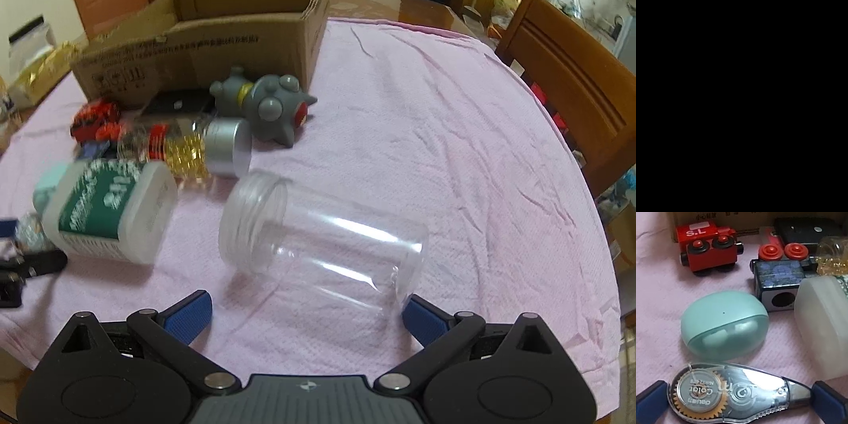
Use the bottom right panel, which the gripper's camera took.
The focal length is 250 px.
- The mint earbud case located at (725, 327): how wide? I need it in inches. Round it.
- Probably around 2 inches.
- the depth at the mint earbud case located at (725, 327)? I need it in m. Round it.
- I'd estimate 0.16 metres.
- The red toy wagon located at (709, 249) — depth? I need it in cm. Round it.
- 20 centimetres.
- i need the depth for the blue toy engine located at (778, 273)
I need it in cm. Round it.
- 18 centimetres or so.
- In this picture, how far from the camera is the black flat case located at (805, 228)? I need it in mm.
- About 225 millimetres.
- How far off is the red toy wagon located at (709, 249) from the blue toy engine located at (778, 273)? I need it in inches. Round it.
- Best guess: 2 inches.
